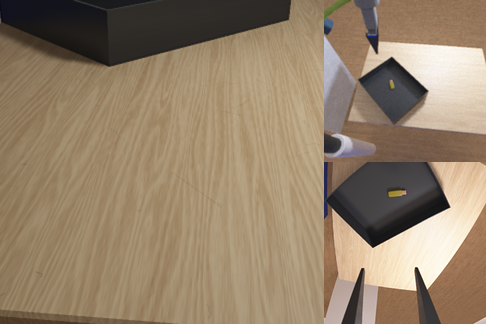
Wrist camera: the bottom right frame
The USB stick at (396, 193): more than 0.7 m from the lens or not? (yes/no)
no
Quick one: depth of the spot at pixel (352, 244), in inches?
19.6 in or so.
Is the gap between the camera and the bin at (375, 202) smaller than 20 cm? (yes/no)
no
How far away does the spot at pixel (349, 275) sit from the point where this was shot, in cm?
Estimated at 63.4 cm.
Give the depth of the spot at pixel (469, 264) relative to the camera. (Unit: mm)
About 1673 mm from the camera.
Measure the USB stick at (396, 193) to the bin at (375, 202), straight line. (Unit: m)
It comes to 0.074 m.
